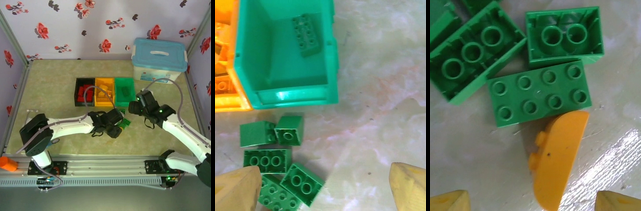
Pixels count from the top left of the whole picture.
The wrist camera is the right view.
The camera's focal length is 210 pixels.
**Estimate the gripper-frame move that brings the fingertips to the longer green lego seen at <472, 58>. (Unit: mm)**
40 mm to the left, 44 mm up and 68 mm forward

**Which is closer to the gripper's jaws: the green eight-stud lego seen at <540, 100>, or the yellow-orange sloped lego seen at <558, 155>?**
the yellow-orange sloped lego

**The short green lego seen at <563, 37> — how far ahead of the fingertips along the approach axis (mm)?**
76 mm

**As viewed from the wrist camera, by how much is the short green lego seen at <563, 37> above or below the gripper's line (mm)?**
56 mm up

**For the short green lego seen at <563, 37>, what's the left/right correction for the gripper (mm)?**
20 mm to the right

